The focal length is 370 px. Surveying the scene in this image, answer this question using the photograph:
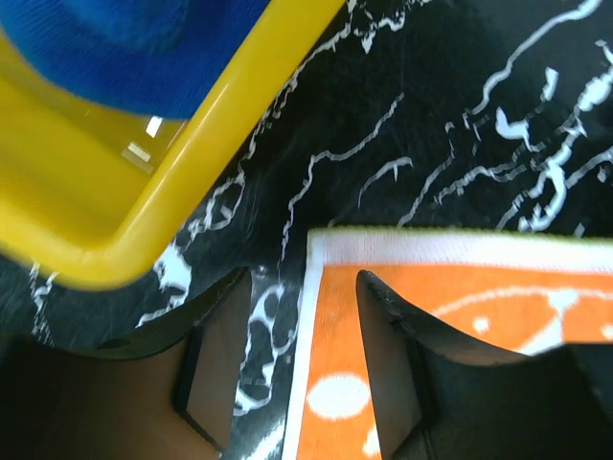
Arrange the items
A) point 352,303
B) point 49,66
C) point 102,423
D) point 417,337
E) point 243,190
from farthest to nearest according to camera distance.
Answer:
point 352,303 > point 243,190 > point 49,66 > point 417,337 > point 102,423

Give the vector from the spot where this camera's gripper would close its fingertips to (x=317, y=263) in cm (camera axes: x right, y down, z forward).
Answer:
(0.6, -0.6, 1.5)

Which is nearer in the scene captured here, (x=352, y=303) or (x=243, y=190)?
(x=243, y=190)

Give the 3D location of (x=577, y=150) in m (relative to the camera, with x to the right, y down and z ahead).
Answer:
(0.112, -0.034, 0.153)

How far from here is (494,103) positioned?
0.475 ft

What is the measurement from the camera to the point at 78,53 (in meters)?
0.11

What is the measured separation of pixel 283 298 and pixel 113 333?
8.0 cm

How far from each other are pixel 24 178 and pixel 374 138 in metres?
0.11

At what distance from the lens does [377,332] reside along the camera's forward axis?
10.9cm

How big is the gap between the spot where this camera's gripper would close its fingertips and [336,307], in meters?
0.03

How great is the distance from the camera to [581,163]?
15.5cm

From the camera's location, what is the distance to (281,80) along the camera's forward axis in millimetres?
84

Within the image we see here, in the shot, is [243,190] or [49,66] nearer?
[49,66]

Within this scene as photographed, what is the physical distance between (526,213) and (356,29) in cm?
10.5

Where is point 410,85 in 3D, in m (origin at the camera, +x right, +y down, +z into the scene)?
(0.039, -0.056, 0.141)

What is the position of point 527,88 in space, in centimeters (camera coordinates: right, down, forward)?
(8.5, -5.6, 14.4)

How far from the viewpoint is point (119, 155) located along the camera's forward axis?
0.14m

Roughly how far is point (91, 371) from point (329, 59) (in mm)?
126

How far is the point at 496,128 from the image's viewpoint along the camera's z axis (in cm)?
14.8

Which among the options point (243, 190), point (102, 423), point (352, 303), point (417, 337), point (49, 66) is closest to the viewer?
point (102, 423)

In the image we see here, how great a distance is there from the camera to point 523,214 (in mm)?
161

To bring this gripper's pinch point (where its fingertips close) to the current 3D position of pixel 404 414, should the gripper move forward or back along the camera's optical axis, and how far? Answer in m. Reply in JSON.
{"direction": "back", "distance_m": 0.070}

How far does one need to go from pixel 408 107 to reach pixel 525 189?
0.06 meters

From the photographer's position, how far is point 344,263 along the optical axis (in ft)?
0.54

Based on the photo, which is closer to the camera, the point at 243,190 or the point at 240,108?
the point at 240,108

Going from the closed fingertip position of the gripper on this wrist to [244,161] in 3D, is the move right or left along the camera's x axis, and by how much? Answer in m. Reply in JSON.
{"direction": "left", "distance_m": 0.023}

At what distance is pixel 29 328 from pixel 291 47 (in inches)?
6.73
